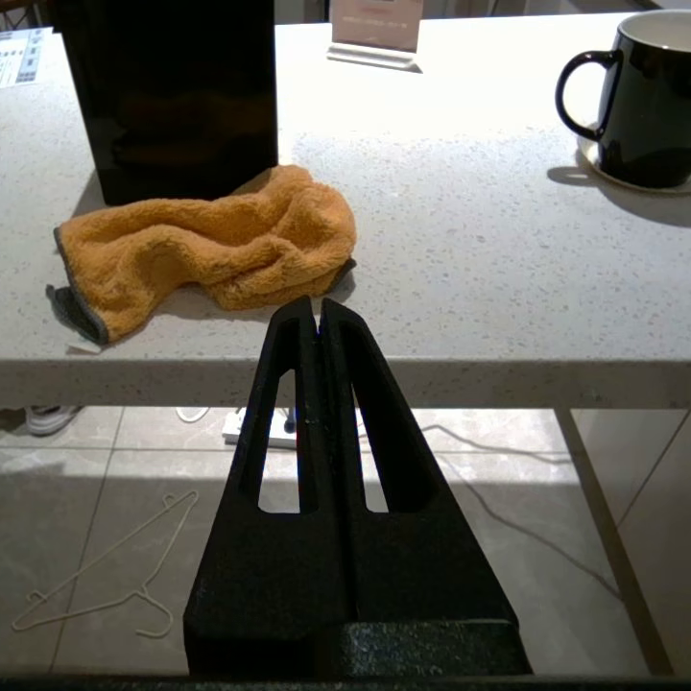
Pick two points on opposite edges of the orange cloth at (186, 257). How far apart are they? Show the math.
Actual size: about 18.4 cm
Edge pixels: (49, 291), (352, 217)
Size in the image = sqrt((352 - 49)^2 + (291 - 217)^2) = 312 px
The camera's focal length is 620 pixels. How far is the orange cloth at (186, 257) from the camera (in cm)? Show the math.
Distance = focal length * actual size / size in the image = 620 * 18.4 / 312 = 36.6 cm
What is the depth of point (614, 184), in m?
0.453
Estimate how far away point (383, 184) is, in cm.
46.7
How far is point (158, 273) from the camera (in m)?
0.354
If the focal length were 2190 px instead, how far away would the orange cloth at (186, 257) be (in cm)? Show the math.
Distance = focal length * actual size / size in the image = 2190 * 18.4 / 312 = 129.2 cm
